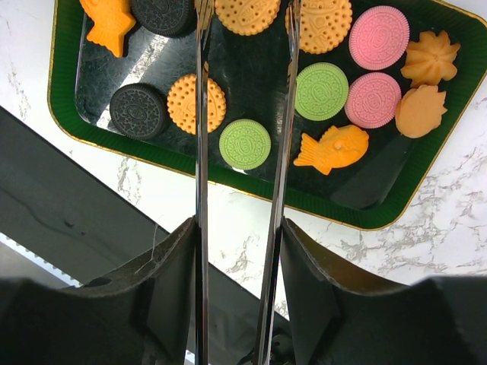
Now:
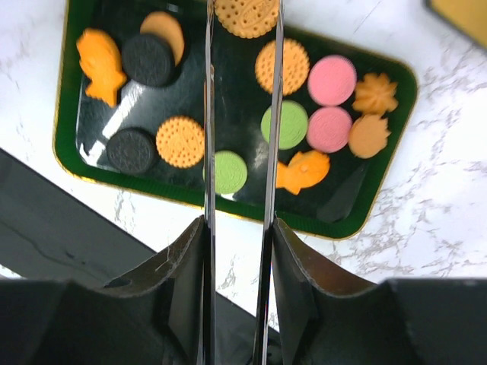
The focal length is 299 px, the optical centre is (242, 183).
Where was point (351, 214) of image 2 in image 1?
[385, 202]
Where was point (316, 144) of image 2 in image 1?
[355, 117]
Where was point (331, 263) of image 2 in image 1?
on the gripper
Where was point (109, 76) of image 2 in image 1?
[115, 18]
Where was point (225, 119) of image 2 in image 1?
[250, 79]
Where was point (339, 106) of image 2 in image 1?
[386, 70]
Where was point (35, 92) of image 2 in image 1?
[28, 34]
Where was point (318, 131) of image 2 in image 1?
[359, 101]
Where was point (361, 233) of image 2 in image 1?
[395, 223]
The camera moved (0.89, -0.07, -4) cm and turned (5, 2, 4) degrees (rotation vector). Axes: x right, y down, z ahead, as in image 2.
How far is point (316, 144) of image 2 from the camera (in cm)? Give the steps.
In image 1: (355, 117)
Lens distortion: small
With the camera's turn undone = (355, 117) rotated by (-5, -2, -4) degrees = (338, 137)
Disparity in x = 338 - 316 = 22 px
Pixels from centre = 338 - 242 = 96 px
Depth = (focal length * move right - pixels from centre * move ahead) / disparity = (299 * 0.89 - 96 * (-4)) / 22 = (266.11 - (-384)) / 22 = 650.11 / 22 = 29.6 cm
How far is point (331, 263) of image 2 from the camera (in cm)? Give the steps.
In image 1: it moves with the camera, so can't triangulate
Depth by eye ~ 8.9 cm
